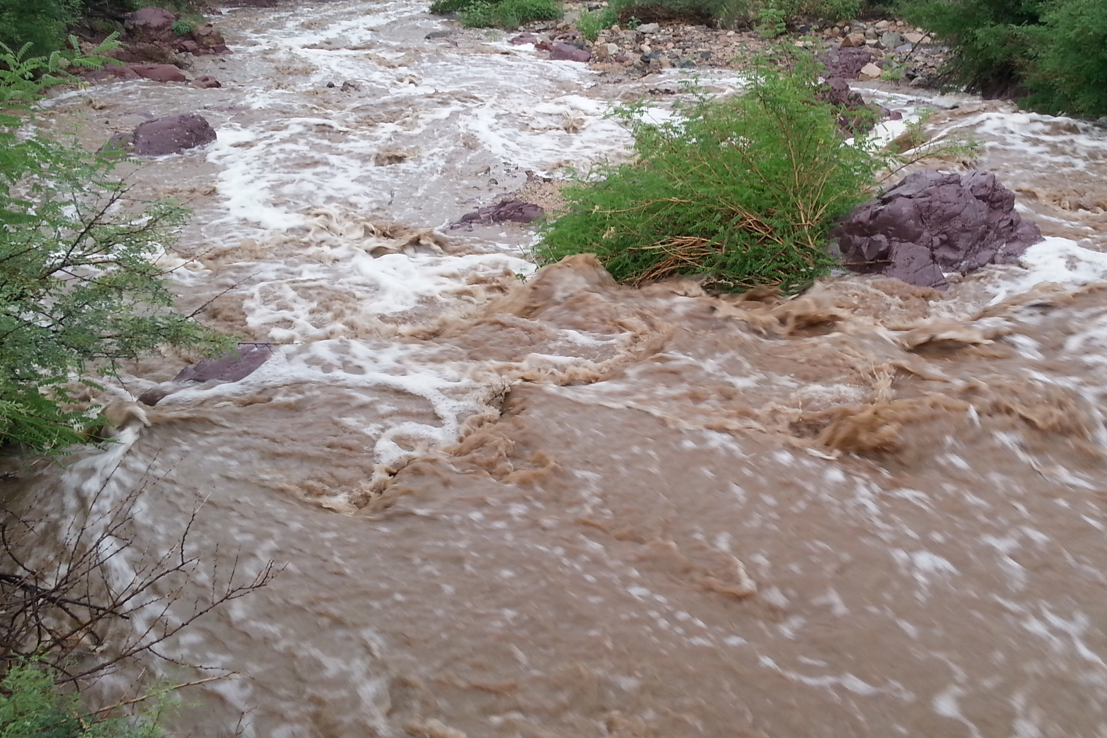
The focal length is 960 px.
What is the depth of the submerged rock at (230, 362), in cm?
390.0
